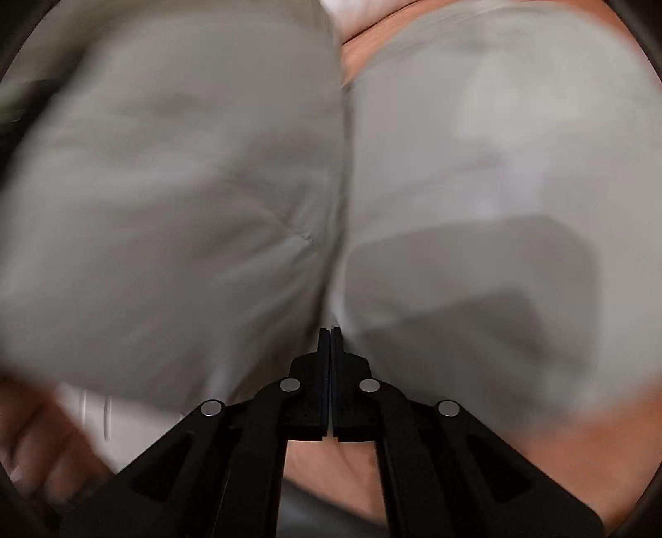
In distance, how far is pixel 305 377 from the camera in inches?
3.43

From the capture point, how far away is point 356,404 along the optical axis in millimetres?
74

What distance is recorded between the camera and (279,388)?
0.077 m

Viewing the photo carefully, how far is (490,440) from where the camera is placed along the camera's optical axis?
1.89 inches

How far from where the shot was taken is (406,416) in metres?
0.062

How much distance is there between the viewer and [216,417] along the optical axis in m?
0.061

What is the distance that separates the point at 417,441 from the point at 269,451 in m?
0.037

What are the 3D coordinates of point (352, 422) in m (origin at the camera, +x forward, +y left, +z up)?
(0.066, -0.007, -0.046)

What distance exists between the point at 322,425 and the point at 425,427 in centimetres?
3.2

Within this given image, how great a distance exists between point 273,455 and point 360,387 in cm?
3.8

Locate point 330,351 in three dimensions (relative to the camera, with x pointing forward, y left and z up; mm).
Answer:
(105, 0, -35)

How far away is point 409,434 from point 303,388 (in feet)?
0.126

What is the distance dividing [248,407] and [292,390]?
0.016m

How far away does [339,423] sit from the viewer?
6.6 cm

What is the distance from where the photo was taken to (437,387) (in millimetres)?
100

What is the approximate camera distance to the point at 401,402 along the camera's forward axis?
0.069 meters

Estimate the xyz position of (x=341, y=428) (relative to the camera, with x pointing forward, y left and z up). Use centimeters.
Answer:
(6.5, -0.3, -4.7)
